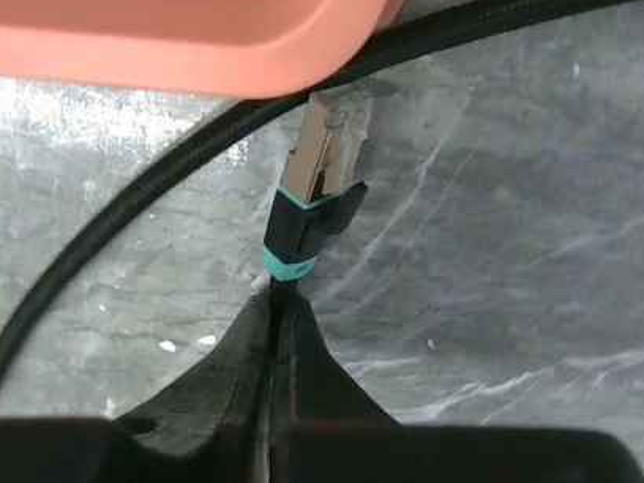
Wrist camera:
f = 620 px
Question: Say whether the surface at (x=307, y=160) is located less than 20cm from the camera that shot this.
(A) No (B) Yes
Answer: B

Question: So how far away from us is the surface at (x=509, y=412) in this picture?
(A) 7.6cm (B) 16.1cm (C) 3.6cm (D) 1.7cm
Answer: B

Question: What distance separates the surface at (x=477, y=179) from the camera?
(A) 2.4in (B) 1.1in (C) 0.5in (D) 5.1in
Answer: D

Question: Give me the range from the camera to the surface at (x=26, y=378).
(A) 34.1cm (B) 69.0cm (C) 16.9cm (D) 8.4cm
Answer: C

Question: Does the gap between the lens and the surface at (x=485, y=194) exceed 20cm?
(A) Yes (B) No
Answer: B

